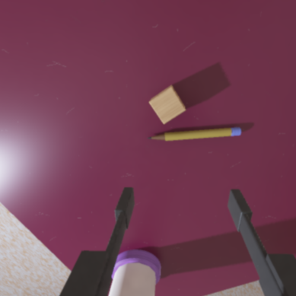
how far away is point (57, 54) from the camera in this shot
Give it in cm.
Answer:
24.0 cm or so.
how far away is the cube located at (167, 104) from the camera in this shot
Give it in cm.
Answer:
21.4 cm or so.
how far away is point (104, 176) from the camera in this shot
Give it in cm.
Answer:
29.6 cm or so.
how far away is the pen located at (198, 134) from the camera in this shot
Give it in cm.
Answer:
24.3 cm or so.
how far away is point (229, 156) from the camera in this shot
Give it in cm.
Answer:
26.0 cm or so.
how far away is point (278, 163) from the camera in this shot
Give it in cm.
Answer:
25.4 cm or so.
